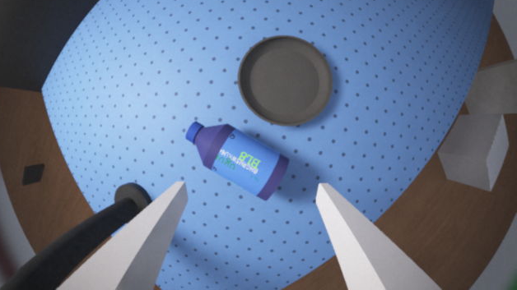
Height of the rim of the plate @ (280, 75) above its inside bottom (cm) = 1.5 centimeters
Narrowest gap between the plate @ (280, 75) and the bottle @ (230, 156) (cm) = 3.1 centimeters
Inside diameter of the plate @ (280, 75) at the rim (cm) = 13.9 centimeters
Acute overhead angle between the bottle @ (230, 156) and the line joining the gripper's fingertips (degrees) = 29°
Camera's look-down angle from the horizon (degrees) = 86°
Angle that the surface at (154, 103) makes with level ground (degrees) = 0°
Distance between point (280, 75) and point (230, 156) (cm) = 15.2 centimeters
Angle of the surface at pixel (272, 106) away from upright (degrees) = 90°
